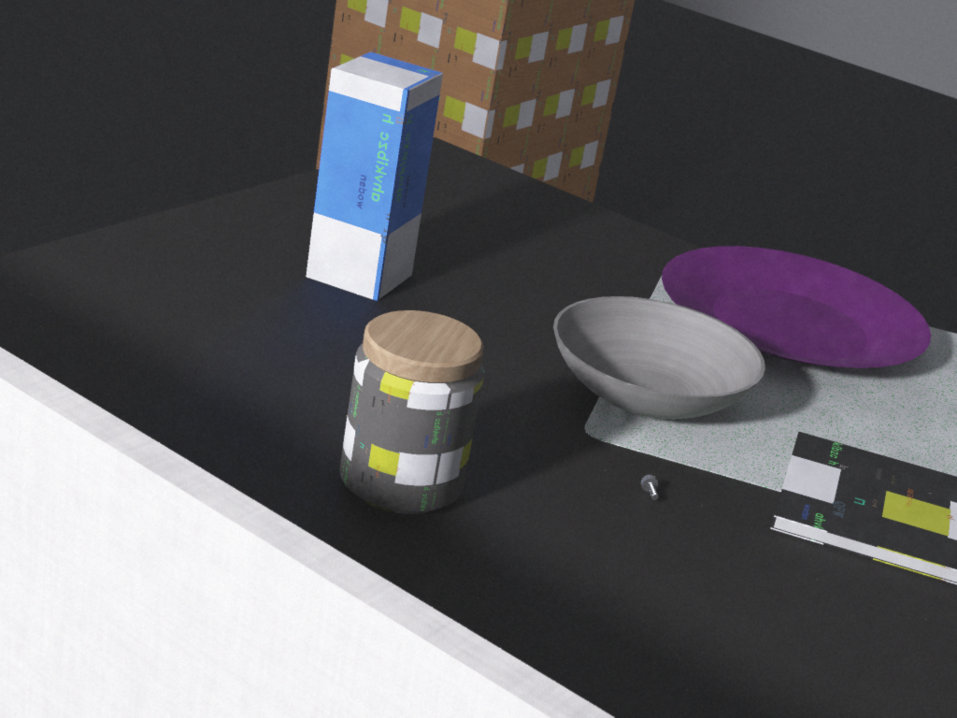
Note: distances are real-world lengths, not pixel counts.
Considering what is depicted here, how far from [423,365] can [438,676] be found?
394mm

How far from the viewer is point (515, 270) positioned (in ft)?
4.876

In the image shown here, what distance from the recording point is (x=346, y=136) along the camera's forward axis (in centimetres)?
133.2

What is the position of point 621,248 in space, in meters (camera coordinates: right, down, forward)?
(0.141, -0.109, 1.577)

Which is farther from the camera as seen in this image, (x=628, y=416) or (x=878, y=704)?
(x=628, y=416)

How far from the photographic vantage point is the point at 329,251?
1380 mm

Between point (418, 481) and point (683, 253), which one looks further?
point (683, 253)

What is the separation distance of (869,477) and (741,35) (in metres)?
5.192

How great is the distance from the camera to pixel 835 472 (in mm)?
1213

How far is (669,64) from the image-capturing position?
563.7 centimetres

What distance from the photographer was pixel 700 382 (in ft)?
4.339

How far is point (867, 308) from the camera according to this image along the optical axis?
151.0 centimetres

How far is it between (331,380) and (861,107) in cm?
462.1

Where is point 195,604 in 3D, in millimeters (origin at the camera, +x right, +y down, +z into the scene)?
(-132, 114, 749)

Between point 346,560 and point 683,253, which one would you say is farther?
point 683,253

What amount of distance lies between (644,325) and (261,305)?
32.2 centimetres

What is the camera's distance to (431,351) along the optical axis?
1050 mm

